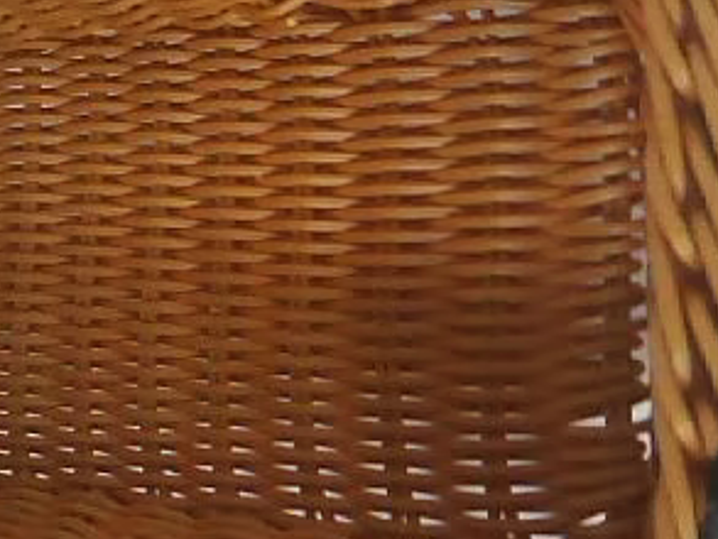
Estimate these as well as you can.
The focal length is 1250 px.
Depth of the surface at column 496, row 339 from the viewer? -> Roughly 295 mm from the viewpoint.
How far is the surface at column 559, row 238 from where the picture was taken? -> About 288 mm from the camera.
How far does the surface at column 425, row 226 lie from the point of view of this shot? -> I'd say 303 mm.
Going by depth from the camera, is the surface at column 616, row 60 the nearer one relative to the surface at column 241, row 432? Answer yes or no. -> Yes
